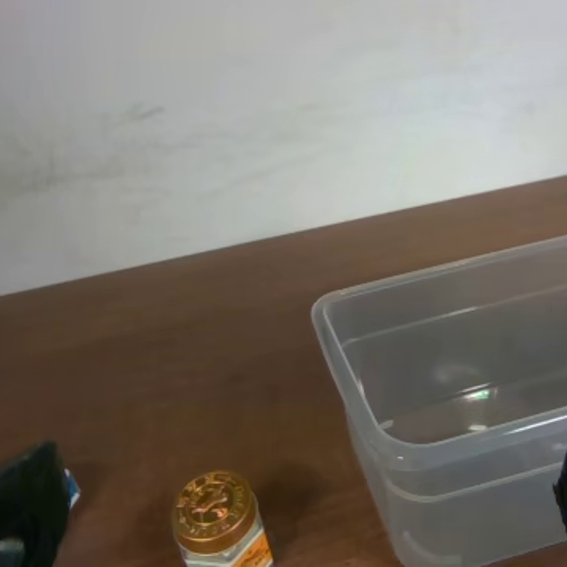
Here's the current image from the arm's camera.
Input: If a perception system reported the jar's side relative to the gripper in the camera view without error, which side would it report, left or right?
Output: left
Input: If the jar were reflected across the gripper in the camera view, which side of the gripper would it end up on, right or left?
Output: right
